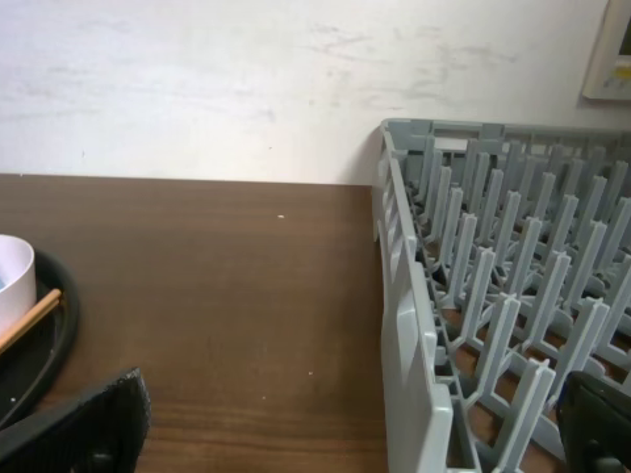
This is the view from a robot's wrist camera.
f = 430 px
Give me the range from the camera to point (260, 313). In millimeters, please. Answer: 377 millimeters
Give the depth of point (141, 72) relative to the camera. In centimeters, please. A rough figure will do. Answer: 56 centimeters
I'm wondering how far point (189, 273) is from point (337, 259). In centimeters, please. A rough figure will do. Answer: 15 centimeters
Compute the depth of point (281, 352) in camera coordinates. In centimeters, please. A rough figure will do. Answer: 34 centimeters
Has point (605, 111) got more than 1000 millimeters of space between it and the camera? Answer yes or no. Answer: no
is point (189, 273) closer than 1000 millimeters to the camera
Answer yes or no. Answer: yes
